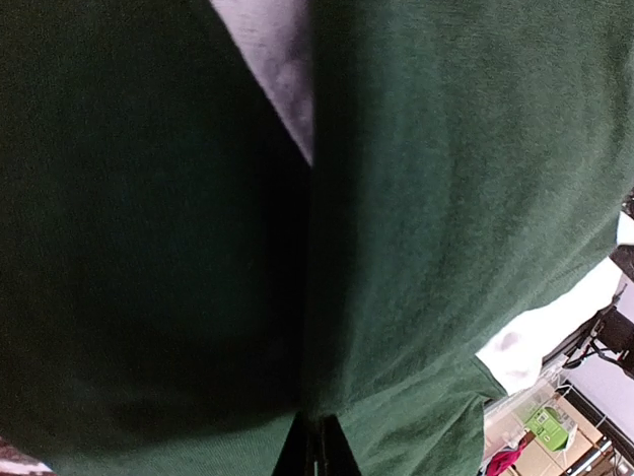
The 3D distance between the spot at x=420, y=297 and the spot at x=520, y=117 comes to 5.7 centimeters.
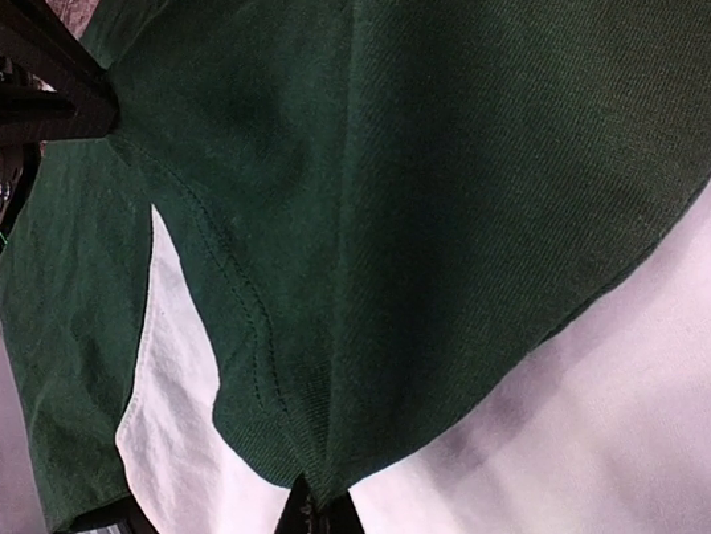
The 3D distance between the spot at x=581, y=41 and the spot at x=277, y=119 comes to 8.5 centimeters.
